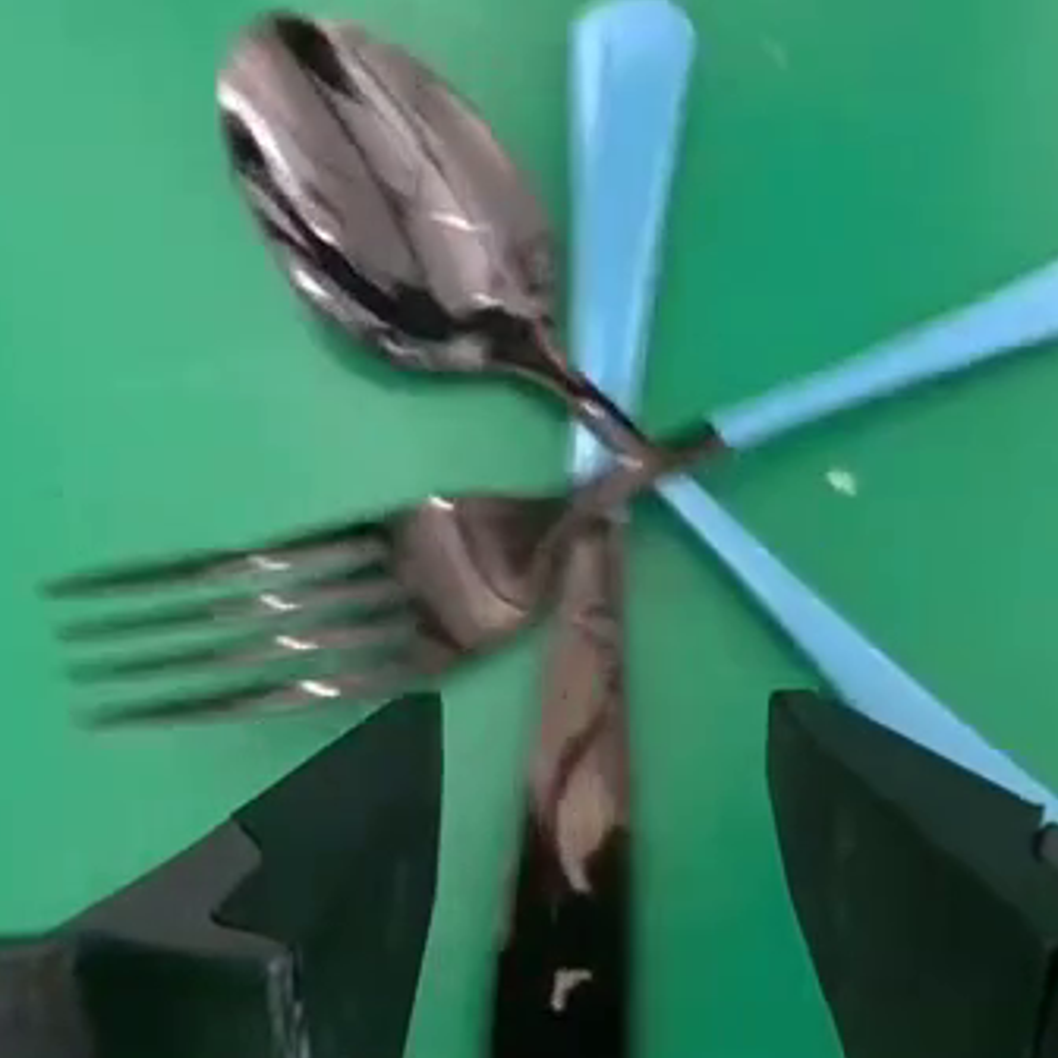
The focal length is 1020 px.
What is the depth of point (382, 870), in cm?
7.7
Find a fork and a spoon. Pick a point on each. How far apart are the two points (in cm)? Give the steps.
Fork: pixel (338, 612), depth ≈ 15.0 cm
Spoon: pixel (385, 187), depth ≈ 16.0 cm
Offset in the image plane ≈ 6.7 cm
Depth offset = 16.0 - 15.0 = 1.0 cm
Straight-line distance = √(offset in the image plane² + depth offset²) = √(6.7² + 1.0²) = 6.8 cm
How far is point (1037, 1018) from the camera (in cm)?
6.1
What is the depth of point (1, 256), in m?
0.183
